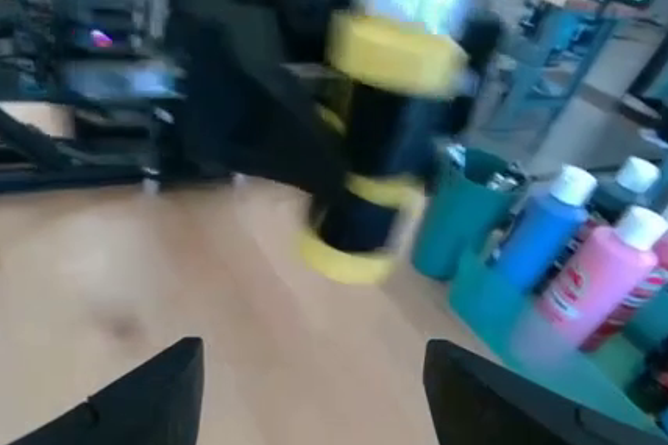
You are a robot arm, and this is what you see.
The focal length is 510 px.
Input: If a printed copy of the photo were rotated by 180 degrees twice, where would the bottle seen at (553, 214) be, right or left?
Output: right
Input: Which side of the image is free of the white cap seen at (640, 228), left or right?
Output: left
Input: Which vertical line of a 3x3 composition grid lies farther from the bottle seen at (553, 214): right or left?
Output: left
